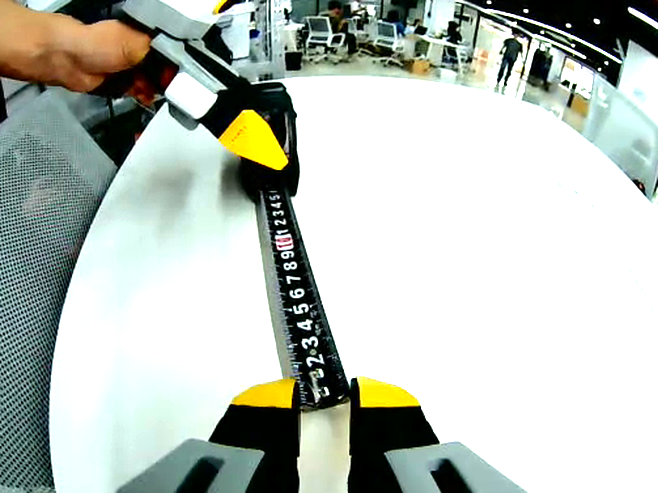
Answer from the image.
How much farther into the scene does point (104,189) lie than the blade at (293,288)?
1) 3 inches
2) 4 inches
2)

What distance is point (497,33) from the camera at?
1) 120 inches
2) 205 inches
1)

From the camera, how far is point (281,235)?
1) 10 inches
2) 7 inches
2)

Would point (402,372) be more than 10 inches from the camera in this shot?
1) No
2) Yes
1)

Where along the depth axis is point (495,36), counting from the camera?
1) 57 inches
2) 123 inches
2)

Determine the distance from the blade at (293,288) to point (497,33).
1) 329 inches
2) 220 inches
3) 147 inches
2)

